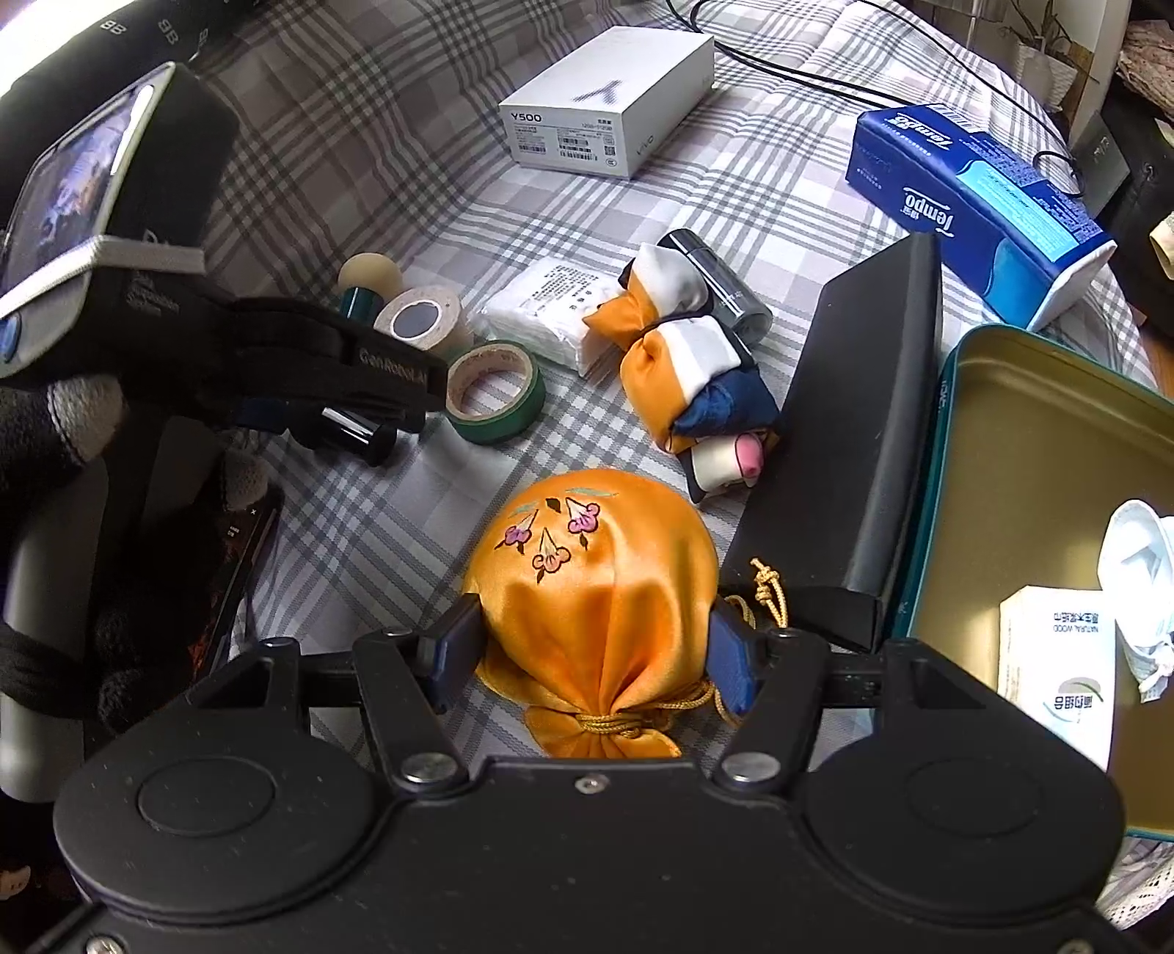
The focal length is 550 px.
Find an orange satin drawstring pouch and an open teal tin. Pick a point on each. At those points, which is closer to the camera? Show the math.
Orange satin drawstring pouch: at (595, 580), depth ≈ 11.8 cm
Open teal tin: at (1043, 470), depth ≈ 19.1 cm
Comparison: 11.8 < 19.1
Closer: orange satin drawstring pouch
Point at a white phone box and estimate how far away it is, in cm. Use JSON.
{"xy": [610, 103], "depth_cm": 27.8}
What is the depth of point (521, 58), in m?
0.33
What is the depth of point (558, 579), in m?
0.12
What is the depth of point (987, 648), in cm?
16.6
